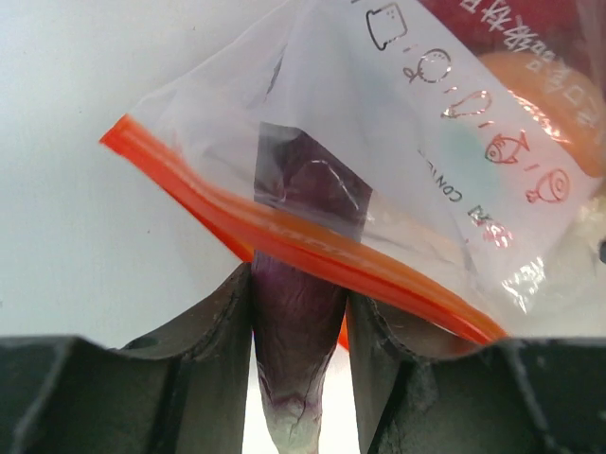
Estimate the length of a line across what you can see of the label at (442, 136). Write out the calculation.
True size ≈ 10.6 cm
Opposite edges: (294, 26), (565, 228)
Apparent size = √((565 - 294)² + (228 - 26)²) = 338 px
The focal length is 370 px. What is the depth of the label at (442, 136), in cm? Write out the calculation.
Distance from the camera = focal length × true size / apparent size = 370 × 10.6 / 338 = 11.6 cm
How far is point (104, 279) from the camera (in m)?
0.187
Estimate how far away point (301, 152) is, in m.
0.110
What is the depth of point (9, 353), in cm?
3.3
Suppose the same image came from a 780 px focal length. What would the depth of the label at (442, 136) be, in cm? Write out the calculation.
Distance from the camera = focal length × true size / apparent size = 780 × 10.6 / 338 = 24.5 cm
